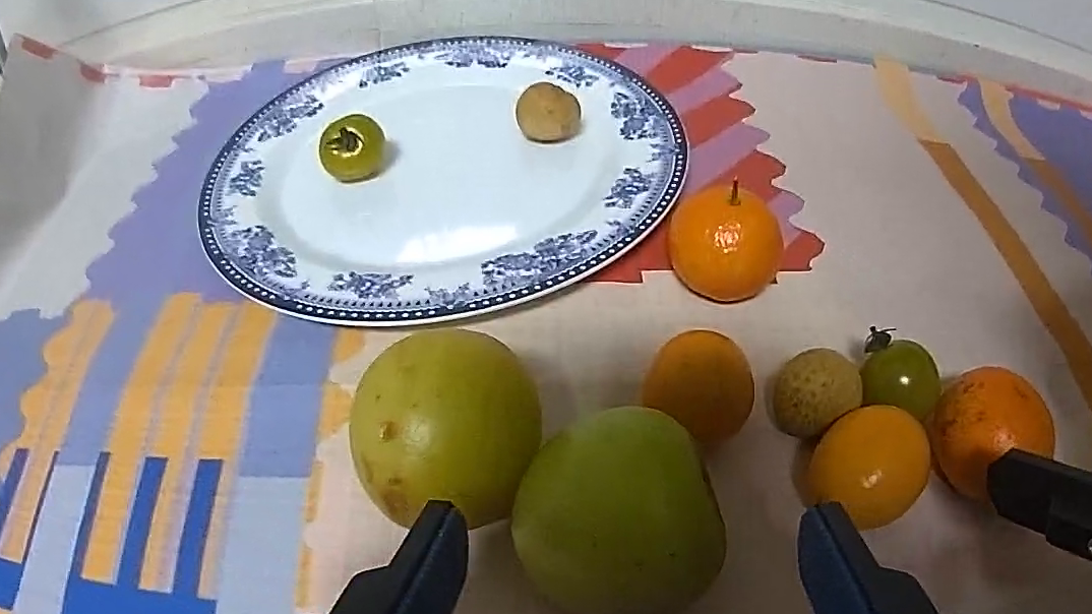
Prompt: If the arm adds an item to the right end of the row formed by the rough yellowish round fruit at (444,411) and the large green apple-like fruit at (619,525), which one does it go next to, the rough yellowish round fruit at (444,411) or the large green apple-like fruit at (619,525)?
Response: the large green apple-like fruit

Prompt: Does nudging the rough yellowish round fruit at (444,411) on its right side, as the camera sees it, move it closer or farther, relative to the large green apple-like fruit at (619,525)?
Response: farther

